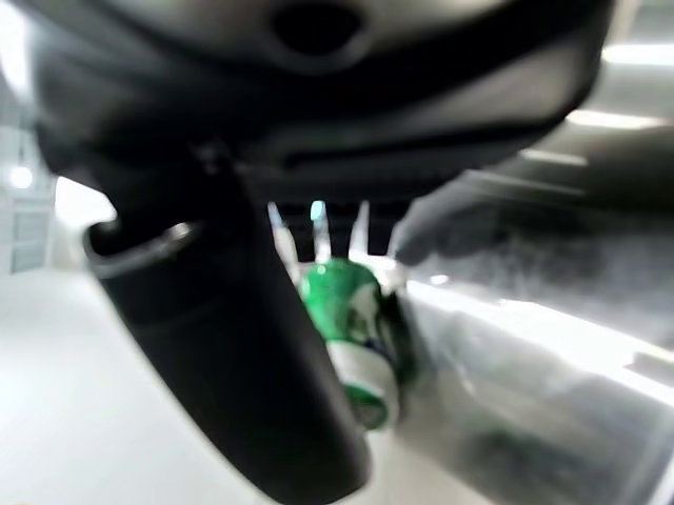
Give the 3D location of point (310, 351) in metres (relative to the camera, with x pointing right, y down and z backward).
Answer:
(-0.006, 0.022, -0.078)

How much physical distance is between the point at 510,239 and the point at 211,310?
14.0 centimetres

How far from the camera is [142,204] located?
2.46 inches

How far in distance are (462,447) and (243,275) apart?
159mm

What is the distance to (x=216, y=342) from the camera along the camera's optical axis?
0.226 ft

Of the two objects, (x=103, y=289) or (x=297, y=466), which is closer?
(x=103, y=289)

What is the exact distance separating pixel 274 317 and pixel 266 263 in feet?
0.039

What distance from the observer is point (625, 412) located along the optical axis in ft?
0.318

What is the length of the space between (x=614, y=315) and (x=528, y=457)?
67 mm

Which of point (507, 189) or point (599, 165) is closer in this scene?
point (599, 165)

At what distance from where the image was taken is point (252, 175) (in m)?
0.063

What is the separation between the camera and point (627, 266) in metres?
0.102

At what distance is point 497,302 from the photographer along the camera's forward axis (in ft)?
0.501

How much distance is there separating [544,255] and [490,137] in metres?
0.099

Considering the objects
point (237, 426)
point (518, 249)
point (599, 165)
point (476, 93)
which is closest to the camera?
point (476, 93)

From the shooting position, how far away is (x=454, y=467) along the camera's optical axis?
0.544 ft

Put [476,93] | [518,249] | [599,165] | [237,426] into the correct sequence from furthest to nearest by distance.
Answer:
[518,249], [599,165], [237,426], [476,93]

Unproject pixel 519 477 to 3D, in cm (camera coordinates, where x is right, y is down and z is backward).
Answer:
(7.7, 8.8, -12.9)

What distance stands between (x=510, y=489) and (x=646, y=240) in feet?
0.365

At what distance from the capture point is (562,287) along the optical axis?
0.122 metres

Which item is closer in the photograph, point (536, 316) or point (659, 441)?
point (659, 441)

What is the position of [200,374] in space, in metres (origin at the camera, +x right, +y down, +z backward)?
(-0.030, 0.025, -0.071)

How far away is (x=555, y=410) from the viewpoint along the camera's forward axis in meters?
0.118
